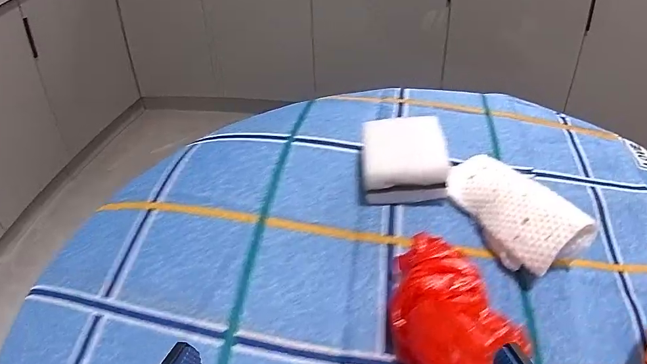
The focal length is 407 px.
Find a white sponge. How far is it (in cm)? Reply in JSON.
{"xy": [405, 159], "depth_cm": 24.4}
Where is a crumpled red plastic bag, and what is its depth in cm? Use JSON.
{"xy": [441, 327], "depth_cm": 16.0}
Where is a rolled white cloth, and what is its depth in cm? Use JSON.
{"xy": [523, 215], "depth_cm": 21.7}
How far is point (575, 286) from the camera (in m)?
0.215
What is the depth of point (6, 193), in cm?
96.4
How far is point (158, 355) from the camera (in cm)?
18.2
